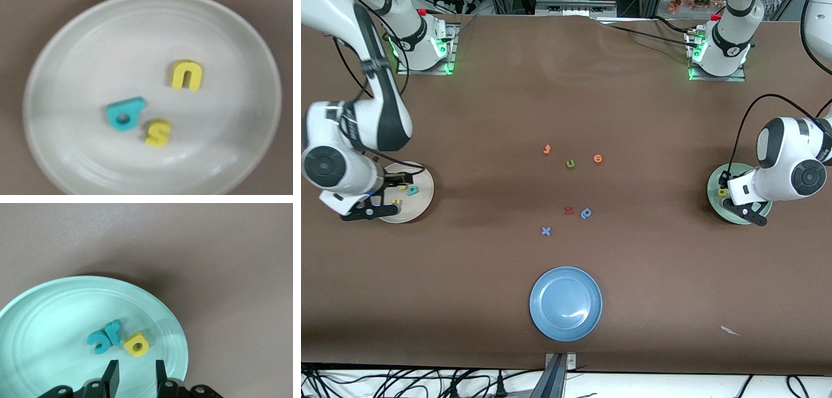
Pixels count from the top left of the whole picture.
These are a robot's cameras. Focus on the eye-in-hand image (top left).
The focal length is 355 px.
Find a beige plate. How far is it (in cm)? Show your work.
Pixel: (70, 50)
Endpoints: (23, 104), (280, 104)
Size in pixels = 280 - 23 = 257 px
True size ≈ 19.6 cm
Depth = focal length * true size / size in pixels = 355 * 19.6 / 257 = 27.1 cm
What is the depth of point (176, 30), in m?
0.270
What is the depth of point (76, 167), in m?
0.297
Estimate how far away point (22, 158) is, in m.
0.301
